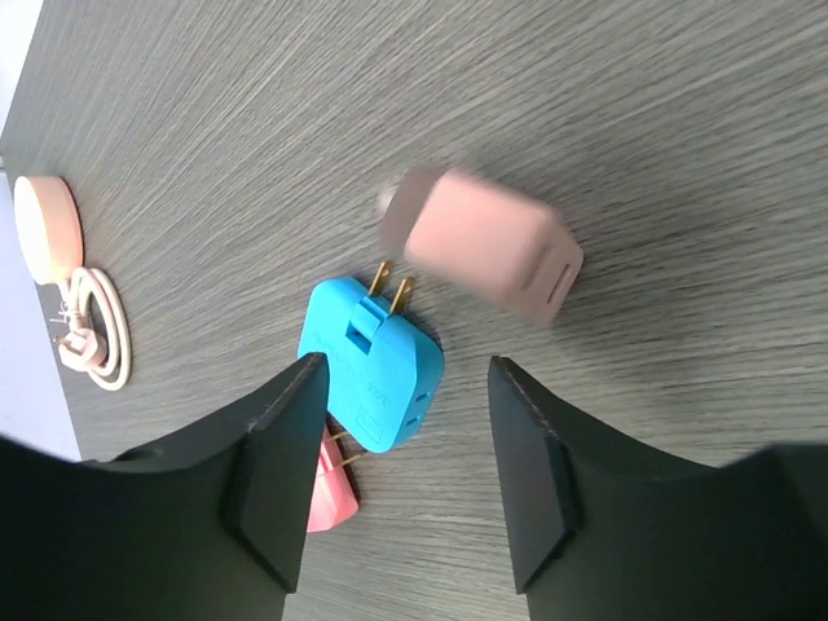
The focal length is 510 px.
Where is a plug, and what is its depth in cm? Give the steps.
Position in the image: (82, 349)
Edge pixels: (72, 330), (91, 367)
Apparent size = sqrt((91 - 72)^2 + (367 - 330)^2) = 42 px
Actual size: about 3.8 cm
Distance from the camera = focal length * actual size / apparent size = 510 * 3.8 / 42 = 46.1 cm
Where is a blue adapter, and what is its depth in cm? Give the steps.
Position in the image: (386, 365)
Edge pixels: (340, 279), (405, 441)
Apparent size = sqrt((405 - 340)^2 + (441 - 279)^2) = 175 px
Actual size: about 7.0 cm
Distance from the camera = focal length * actual size / apparent size = 510 * 7.0 / 175 = 20.4 cm
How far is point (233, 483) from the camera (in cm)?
7.5
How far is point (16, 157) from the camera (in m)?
0.57
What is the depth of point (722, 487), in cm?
4.2
